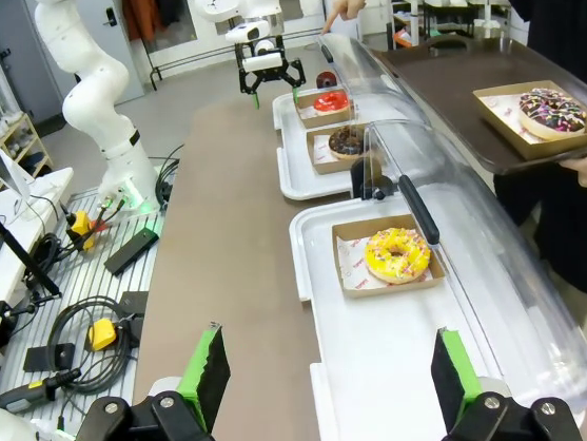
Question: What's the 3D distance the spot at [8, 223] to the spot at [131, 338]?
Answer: 740 mm

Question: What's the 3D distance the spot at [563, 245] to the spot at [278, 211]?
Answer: 492 mm

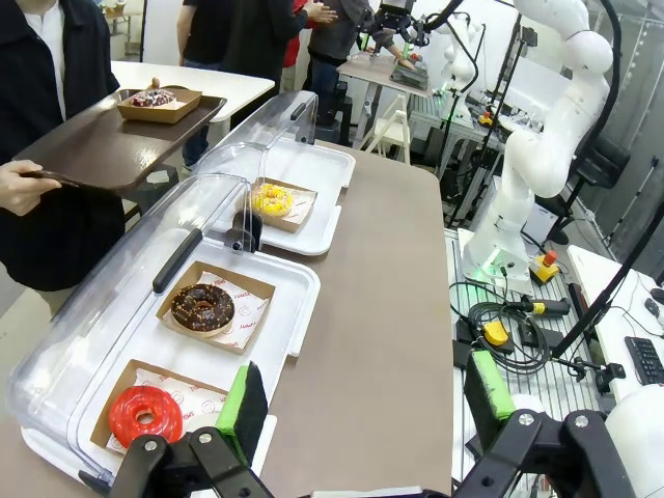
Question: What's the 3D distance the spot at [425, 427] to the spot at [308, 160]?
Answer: 728 mm

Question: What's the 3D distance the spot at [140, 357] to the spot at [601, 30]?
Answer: 4751 mm

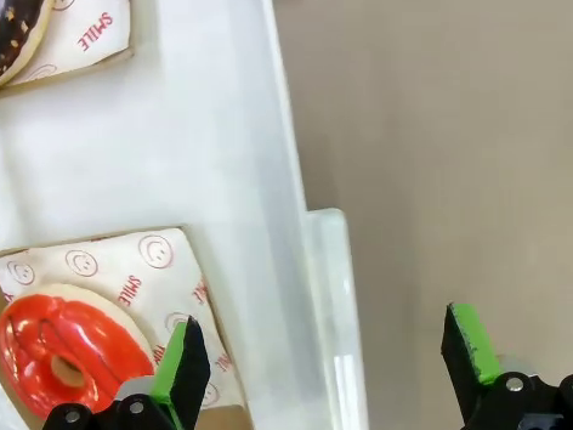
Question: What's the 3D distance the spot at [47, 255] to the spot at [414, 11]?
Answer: 211 mm

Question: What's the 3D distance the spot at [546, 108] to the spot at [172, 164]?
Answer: 184 mm

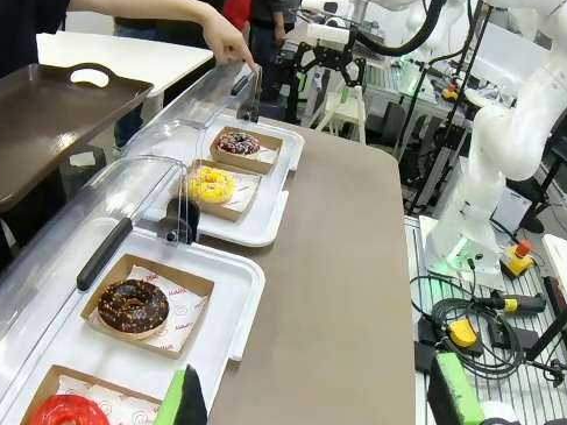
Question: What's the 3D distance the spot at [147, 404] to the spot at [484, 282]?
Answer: 863 mm

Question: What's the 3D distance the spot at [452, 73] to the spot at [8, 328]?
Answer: 3250 mm

